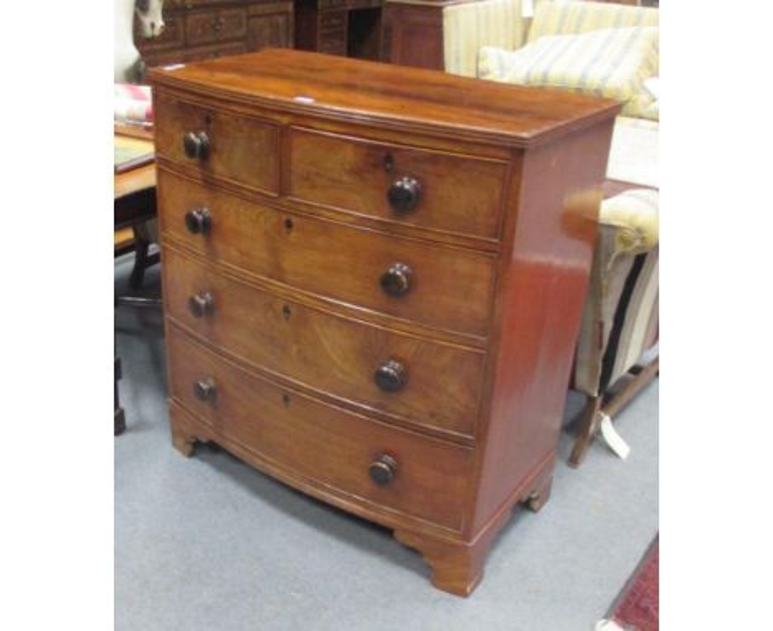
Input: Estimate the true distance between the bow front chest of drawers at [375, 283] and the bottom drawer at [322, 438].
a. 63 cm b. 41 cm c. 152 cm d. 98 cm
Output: b.
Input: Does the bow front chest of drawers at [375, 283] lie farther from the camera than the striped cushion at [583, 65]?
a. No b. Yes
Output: a.
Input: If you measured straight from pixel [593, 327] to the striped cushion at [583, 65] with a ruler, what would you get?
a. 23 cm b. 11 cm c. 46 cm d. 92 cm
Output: d.
